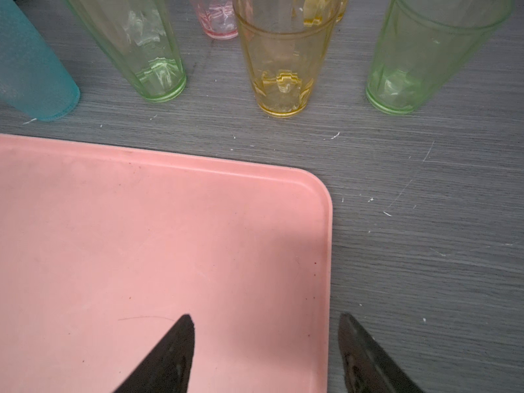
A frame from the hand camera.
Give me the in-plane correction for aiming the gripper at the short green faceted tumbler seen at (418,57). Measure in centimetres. right 12.3 cm, up 10.2 cm
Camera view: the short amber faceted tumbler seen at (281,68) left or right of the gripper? right
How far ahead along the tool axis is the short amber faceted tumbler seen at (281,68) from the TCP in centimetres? 14.9 cm
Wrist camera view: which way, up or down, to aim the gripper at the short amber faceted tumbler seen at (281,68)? up
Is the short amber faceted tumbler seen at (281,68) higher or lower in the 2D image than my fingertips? higher
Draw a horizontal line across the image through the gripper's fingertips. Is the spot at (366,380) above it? no
